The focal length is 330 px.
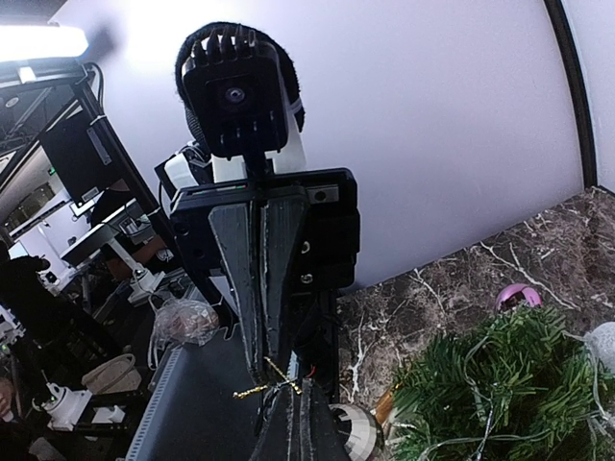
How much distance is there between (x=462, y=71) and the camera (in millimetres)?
542

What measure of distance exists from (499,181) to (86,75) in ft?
3.095

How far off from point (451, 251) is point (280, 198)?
0.676m

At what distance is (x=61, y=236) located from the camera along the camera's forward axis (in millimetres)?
3137

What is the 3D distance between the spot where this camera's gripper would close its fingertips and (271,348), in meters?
0.028

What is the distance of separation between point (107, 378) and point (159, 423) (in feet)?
2.318

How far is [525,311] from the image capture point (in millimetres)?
158

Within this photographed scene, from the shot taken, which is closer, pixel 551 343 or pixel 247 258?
pixel 247 258

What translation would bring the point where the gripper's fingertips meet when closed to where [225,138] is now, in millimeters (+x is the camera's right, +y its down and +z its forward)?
(-31, -91, 38)

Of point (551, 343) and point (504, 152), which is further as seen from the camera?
point (504, 152)

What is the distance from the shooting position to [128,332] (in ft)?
9.461

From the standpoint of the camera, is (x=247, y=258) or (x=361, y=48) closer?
(x=247, y=258)

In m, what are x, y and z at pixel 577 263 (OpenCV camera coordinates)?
(0.507, 0.059, 0.447)

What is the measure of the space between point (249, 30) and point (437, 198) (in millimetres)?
640

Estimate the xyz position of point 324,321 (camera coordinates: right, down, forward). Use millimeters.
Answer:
(54, 188, 671)

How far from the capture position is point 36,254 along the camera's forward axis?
2751mm

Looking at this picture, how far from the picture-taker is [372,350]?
55.5 centimetres

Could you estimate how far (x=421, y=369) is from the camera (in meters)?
0.184

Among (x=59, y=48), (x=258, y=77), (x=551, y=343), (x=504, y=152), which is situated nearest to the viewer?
(x=258, y=77)

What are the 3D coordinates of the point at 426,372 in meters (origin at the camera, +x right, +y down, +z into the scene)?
(0.079, 0.088, 0.181)

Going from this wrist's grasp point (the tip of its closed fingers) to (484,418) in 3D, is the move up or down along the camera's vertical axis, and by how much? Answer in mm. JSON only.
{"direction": "down", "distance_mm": 50}

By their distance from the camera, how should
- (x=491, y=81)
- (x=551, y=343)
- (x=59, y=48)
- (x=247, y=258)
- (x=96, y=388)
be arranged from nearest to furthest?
(x=247, y=258) → (x=551, y=343) → (x=59, y=48) → (x=491, y=81) → (x=96, y=388)

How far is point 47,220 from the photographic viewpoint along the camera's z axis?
3038mm

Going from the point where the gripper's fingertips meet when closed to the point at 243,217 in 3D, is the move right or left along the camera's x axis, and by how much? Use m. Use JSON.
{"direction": "left", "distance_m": 0.026}

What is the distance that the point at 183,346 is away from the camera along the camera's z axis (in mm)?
859

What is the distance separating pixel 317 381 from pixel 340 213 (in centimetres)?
44.9

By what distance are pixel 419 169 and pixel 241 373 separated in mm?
572
